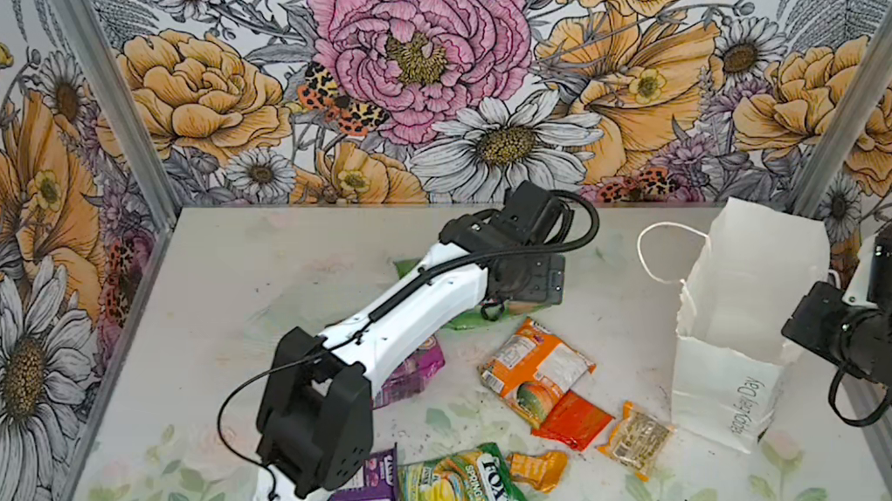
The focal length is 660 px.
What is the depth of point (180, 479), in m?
0.905
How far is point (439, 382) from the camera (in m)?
0.989
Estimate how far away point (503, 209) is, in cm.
74.7
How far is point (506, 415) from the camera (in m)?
0.965
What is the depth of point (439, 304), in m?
0.629
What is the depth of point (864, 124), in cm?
109.5
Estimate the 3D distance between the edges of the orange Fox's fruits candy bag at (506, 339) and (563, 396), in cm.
11.9
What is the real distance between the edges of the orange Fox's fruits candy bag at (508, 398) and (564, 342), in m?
0.126
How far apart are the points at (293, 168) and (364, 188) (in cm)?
13.2
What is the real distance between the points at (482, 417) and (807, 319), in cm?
46.4
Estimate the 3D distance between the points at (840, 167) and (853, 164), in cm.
3.3
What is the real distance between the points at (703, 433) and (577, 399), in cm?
18.0
